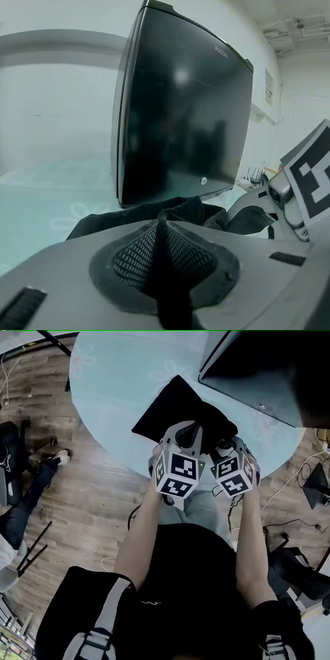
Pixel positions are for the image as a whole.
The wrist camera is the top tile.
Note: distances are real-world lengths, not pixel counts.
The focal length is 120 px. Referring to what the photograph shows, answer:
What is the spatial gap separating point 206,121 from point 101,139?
68.4 cm

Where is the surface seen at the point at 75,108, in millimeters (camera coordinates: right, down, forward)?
(-544, -337, 586)

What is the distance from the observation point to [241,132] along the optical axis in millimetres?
344

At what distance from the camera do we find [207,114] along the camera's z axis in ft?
0.839

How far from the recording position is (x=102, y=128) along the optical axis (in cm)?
69.7

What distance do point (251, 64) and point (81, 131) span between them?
2.960 ft

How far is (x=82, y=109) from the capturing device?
1.992ft

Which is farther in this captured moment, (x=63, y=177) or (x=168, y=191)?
(x=63, y=177)

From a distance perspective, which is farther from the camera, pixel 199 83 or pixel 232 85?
pixel 232 85

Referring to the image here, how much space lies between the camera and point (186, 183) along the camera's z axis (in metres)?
0.293

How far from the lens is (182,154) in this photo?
0.855 ft

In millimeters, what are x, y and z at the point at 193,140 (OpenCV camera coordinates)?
(62, -55, 261)

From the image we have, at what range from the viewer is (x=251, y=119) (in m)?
1.475

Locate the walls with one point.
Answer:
(44,91)

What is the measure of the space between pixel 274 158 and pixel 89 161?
10.333 ft

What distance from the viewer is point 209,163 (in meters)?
0.309

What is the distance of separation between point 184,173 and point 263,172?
2665 millimetres

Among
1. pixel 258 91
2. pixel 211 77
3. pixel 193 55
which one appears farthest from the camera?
pixel 258 91
